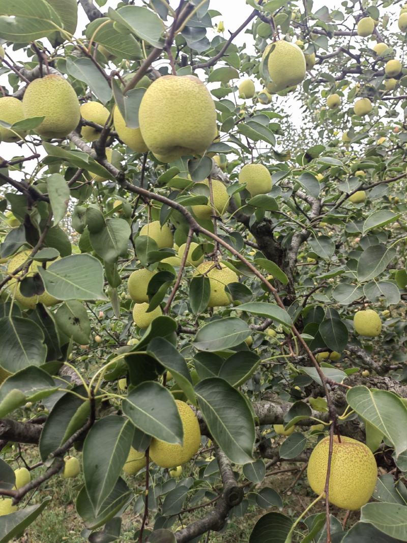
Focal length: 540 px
does the camera sit more than 100 centimeters from the yellow-green pear located at (177, 116)
Return a boolean. Answer: False
Ranking the green leaf located at (105, 457) and the spot at pixel (15, 241) by distance from the camera, which comes out farther? Answer: The spot at pixel (15, 241).
Given the spot at pixel (215, 327) and the spot at pixel (92, 451), return the one farther from the camera. Answer: The spot at pixel (215, 327).
What's the depth to the spot at pixel (161, 419), in centimeters? Answer: Approx. 46 centimeters.
